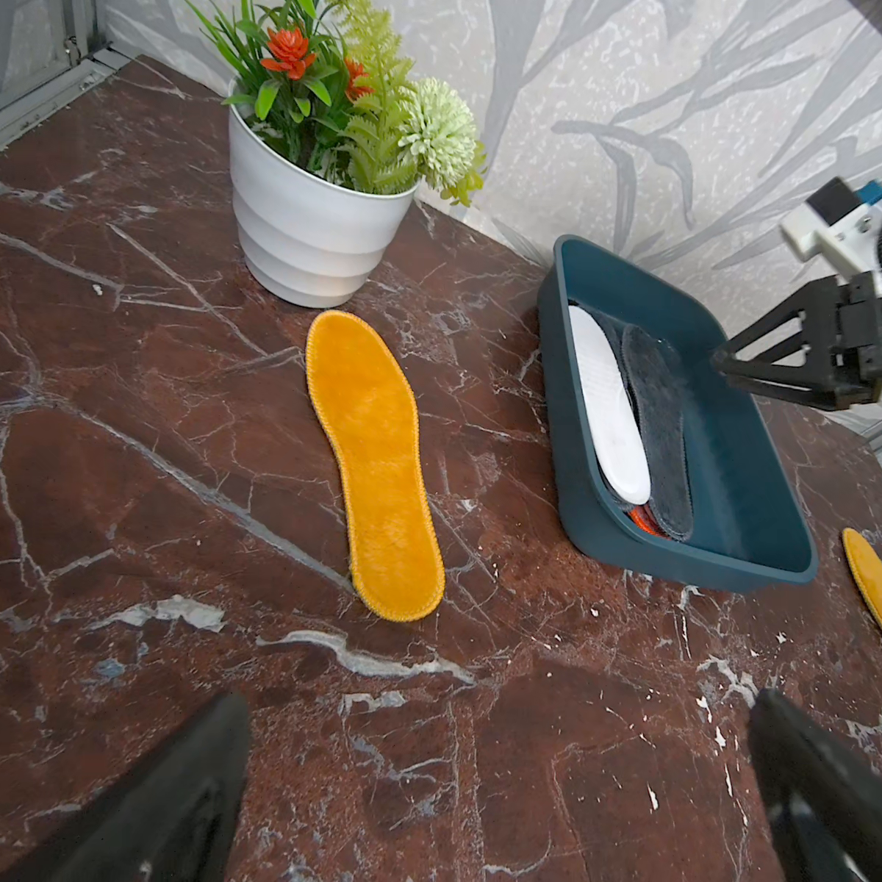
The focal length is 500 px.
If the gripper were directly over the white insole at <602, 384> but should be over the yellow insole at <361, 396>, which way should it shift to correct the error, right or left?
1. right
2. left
2. left
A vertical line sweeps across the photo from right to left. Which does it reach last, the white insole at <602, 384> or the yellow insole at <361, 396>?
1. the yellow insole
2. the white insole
1. the yellow insole
